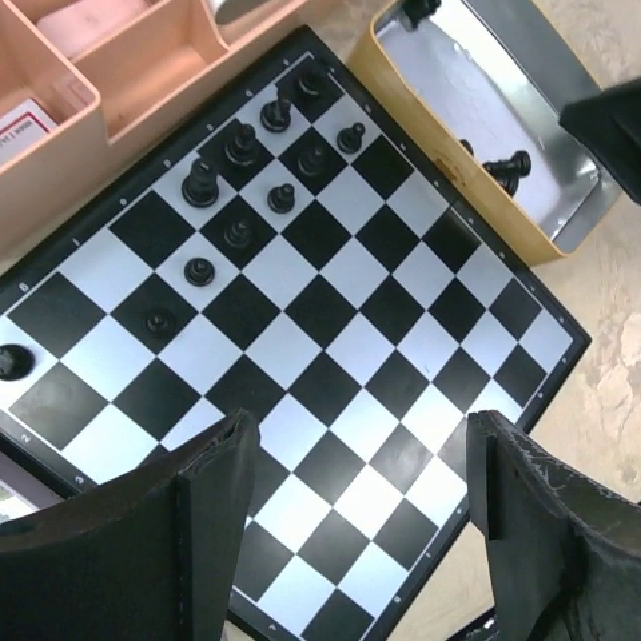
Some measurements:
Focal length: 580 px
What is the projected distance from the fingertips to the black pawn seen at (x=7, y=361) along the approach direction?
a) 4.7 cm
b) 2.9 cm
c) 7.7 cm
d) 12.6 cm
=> c
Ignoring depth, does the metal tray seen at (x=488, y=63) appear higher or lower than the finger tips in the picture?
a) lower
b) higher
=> b
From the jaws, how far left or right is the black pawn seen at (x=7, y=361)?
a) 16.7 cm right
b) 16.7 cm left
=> b
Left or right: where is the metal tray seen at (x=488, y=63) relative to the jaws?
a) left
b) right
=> b
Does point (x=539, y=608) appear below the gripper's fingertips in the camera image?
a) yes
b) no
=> a
